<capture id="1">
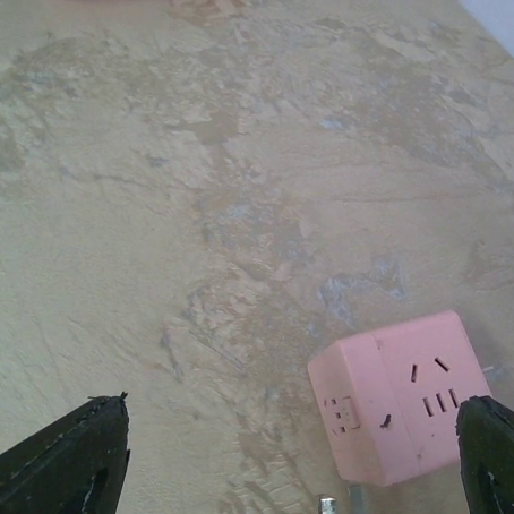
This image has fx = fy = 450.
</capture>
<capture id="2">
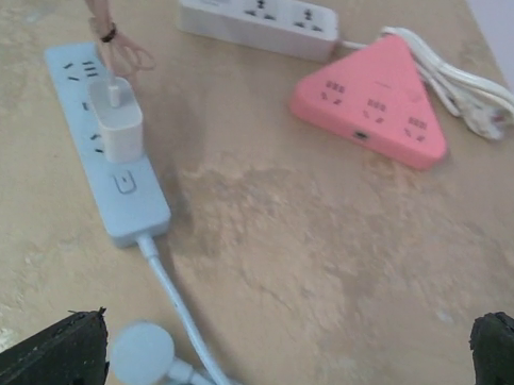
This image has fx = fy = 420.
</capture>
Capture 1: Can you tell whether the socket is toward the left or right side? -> right
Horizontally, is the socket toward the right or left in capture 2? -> right
